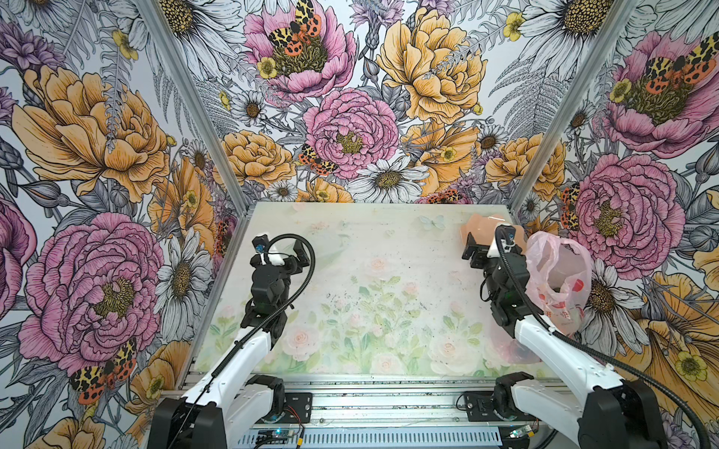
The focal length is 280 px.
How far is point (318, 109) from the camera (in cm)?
95.2
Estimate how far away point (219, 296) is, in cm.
97.3
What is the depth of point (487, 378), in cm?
81.6
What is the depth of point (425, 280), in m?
1.011
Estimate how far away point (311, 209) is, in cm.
124.7
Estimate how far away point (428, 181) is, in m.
1.189
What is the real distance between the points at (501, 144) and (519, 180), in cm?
21.9
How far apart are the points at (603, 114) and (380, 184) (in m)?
0.740
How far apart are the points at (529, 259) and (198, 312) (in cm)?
103.1
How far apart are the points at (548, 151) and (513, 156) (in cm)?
11.1
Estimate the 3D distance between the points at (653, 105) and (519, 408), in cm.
76.8
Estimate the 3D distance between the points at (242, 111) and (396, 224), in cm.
70.1
